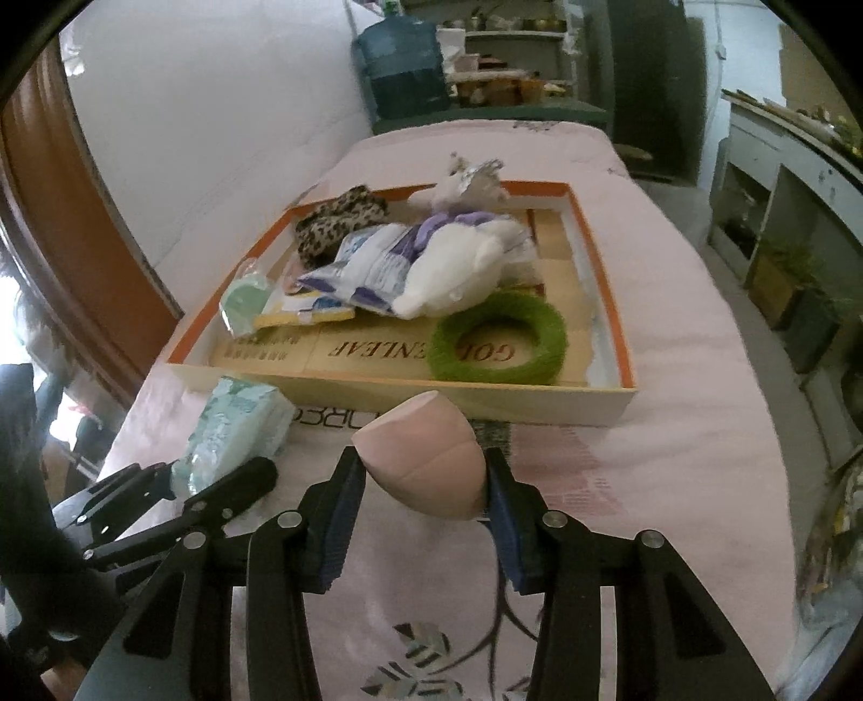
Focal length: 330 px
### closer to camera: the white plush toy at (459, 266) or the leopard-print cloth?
white plush toy

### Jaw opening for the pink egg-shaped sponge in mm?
34

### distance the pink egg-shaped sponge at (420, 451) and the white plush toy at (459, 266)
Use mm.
85

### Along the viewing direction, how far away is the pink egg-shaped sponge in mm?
103

